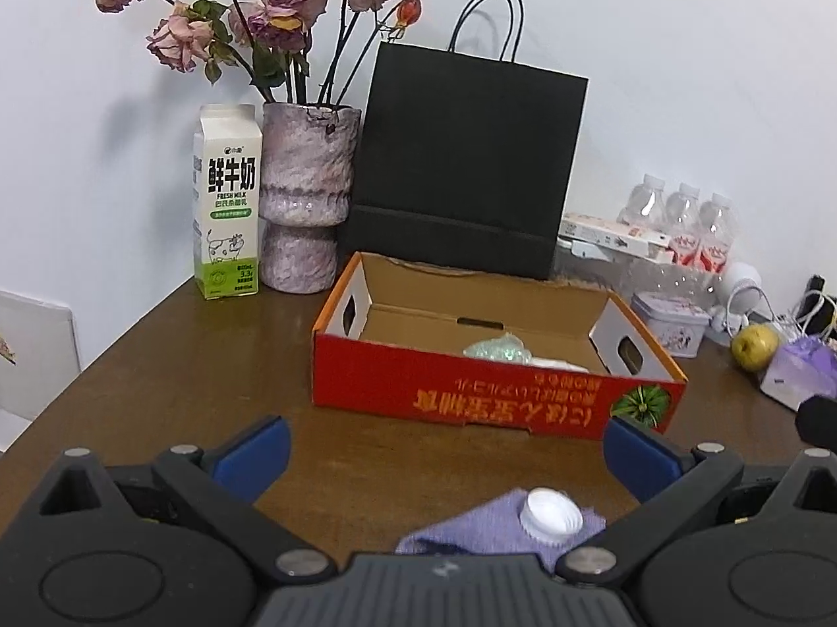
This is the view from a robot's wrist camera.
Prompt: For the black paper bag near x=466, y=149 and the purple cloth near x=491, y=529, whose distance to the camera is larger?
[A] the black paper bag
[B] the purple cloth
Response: A

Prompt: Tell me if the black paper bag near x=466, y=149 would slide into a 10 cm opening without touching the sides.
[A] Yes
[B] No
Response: B

